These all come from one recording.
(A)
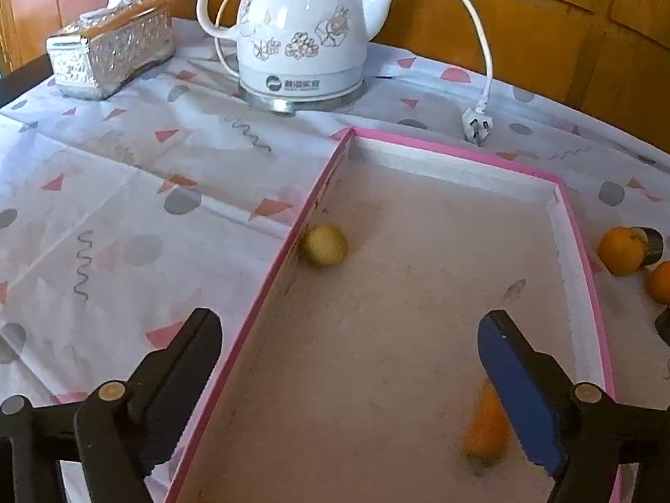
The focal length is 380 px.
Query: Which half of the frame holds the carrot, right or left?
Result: right
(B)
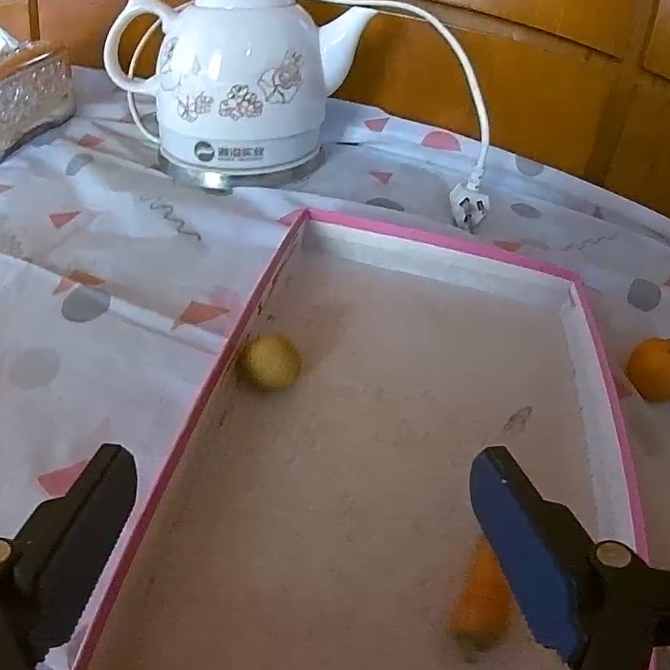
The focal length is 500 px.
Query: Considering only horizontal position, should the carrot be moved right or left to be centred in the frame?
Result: left
